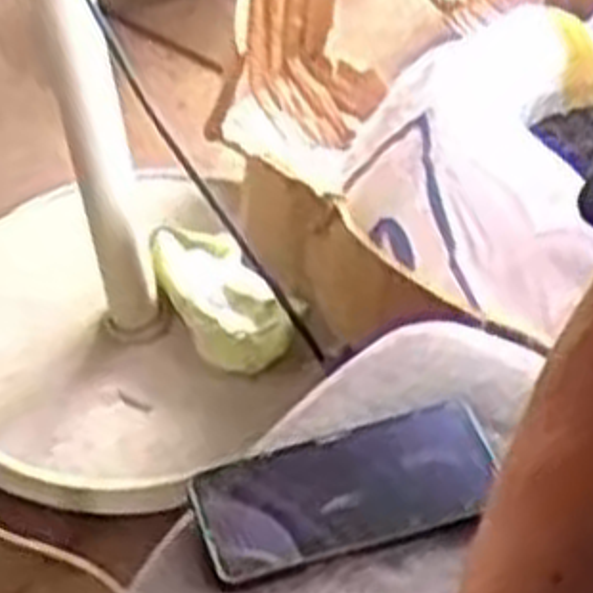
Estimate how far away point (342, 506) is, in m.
0.80
